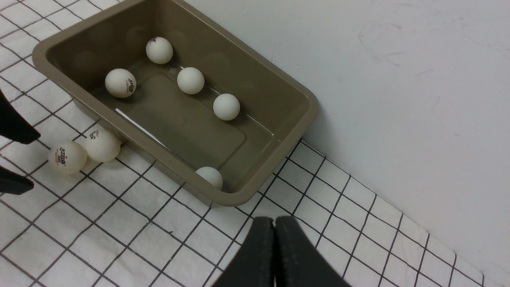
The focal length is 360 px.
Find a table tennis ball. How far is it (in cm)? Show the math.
Pixel: (190, 77)
Endpoints: (181, 90), (199, 71)
Span in the image = √((199 - 181)² + (90 - 71)²) = 26 px
Actual span ≈ 3.9 cm
Depth = focal length × actual span / span in the image = 360 × 3.9 / 26 = 54.0 cm
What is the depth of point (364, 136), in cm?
51.2
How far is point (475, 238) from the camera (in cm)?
51.1
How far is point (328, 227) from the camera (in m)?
0.505
